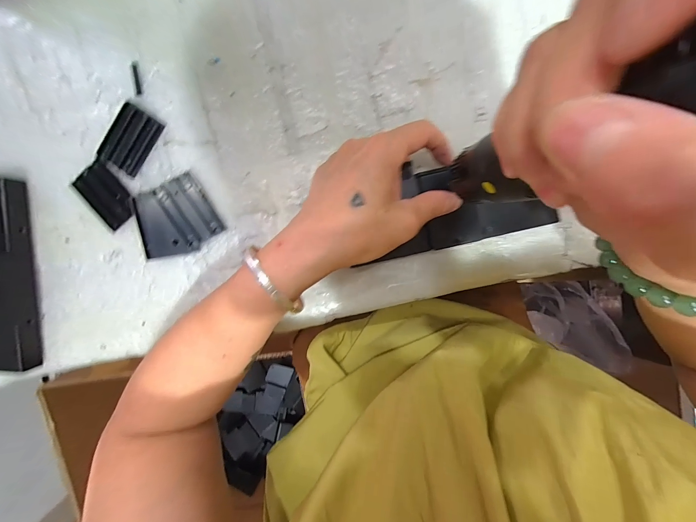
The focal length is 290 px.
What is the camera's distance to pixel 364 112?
0.244 m

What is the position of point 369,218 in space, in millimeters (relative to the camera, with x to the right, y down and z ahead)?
(13, -25, 171)

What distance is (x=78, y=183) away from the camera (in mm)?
249

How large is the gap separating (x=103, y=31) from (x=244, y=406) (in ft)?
3.010

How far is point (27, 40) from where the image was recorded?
0.243 meters

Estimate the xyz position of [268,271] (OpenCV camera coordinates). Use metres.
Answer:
(-0.048, 0.006, 0.179)

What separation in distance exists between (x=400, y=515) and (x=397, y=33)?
31.7 centimetres

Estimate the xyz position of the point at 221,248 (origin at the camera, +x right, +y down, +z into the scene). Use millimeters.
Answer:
(-111, -11, 258)

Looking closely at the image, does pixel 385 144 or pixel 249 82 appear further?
pixel 249 82

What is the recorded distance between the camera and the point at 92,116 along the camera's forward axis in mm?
252

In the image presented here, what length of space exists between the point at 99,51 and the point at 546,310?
3.443 ft

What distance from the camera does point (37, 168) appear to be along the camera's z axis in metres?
0.257

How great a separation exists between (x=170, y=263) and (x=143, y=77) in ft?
0.511

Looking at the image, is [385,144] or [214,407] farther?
[214,407]

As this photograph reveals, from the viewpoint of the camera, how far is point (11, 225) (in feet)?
0.808

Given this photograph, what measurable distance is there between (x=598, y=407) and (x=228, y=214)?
28.3cm

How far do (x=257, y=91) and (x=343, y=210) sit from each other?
14.8 centimetres

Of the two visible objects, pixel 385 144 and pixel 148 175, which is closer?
pixel 385 144

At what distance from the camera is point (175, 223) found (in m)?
0.245

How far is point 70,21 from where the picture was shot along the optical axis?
0.236 meters

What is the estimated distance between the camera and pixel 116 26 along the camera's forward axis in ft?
0.771
